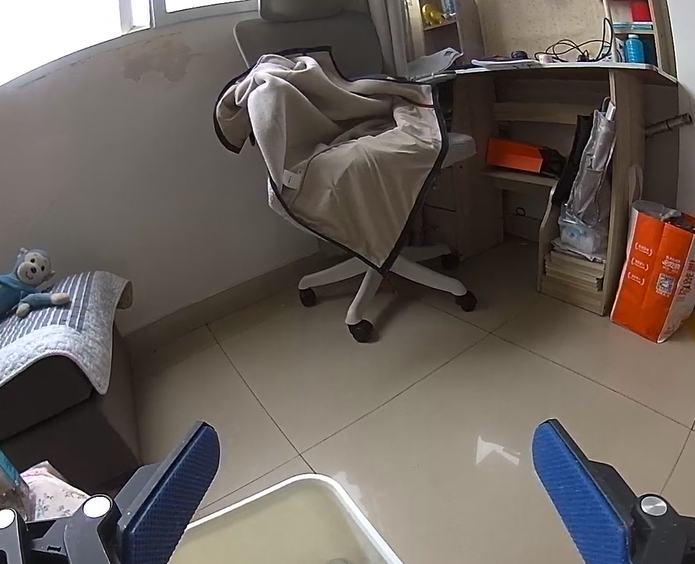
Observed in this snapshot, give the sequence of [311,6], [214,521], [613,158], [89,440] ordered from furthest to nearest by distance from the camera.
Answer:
1. [311,6]
2. [613,158]
3. [89,440]
4. [214,521]

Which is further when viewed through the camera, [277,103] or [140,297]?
[140,297]

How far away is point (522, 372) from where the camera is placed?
32.42 inches

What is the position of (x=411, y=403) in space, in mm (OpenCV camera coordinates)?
(138, 263, 810)

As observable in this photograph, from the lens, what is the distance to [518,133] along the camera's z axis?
1.304 metres

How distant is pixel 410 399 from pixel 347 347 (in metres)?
0.273

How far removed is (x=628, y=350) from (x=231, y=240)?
50.25 inches

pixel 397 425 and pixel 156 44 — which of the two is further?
pixel 156 44

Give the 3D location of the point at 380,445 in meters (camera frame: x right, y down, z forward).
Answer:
(0.063, 0.322, 0.719)

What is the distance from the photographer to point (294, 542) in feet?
1.231

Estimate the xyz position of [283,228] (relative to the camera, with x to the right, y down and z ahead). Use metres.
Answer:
(-0.237, -0.201, 1.417)

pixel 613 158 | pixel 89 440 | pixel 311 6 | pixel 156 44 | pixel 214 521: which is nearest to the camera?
pixel 214 521

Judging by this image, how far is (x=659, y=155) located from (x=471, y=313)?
2.597 feet

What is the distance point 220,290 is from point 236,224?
242 millimetres

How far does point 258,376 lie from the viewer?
0.988 m

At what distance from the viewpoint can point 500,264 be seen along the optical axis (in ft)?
4.430

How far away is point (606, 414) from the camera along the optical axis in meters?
0.640

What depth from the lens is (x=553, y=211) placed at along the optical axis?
1018mm

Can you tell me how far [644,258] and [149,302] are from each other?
58.51 inches

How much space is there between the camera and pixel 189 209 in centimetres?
120.7

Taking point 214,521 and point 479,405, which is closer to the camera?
point 214,521

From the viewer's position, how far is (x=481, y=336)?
98.0 centimetres

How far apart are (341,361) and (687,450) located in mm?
855
